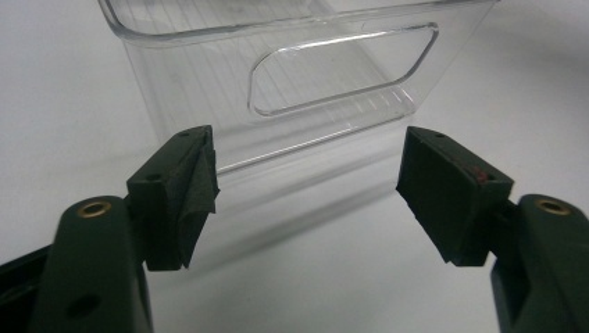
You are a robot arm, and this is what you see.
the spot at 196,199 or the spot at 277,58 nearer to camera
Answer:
The spot at 196,199.
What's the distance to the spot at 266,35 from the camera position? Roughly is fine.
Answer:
Roughly 0.09 m.
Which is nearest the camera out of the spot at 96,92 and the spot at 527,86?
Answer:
The spot at 96,92.
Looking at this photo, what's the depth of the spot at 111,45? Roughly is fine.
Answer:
Roughly 0.18 m.
